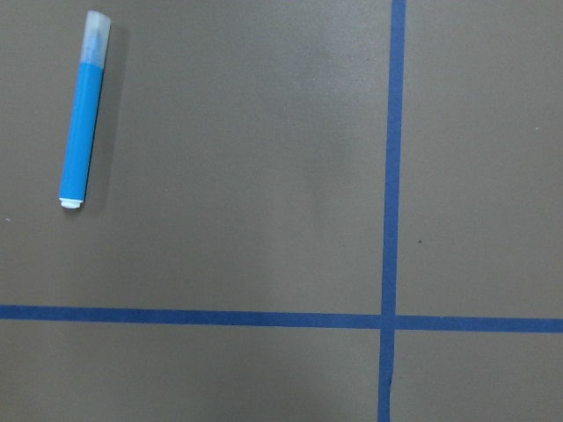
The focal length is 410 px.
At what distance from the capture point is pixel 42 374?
0.927 feet

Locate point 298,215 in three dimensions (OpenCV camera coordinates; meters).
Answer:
(0.012, 0.004, 0.286)

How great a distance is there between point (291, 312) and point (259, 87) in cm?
16.0

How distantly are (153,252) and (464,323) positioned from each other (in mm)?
225

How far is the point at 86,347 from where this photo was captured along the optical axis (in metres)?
0.283

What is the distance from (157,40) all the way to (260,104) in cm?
8.6

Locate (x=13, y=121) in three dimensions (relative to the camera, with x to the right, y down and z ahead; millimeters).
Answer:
(-188, -62, 284)

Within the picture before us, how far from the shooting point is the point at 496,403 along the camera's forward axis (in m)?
0.286

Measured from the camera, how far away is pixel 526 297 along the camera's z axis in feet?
0.940

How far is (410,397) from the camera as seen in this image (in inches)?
11.22

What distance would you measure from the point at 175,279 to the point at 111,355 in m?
0.070

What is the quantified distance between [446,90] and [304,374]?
0.735ft

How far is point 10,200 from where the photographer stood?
283 millimetres

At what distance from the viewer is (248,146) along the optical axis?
0.938 ft

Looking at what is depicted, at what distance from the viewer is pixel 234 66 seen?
28.6cm

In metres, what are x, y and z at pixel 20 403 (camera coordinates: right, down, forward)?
(-0.183, 0.136, 0.282)

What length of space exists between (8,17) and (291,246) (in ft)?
0.845

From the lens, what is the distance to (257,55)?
0.941 ft
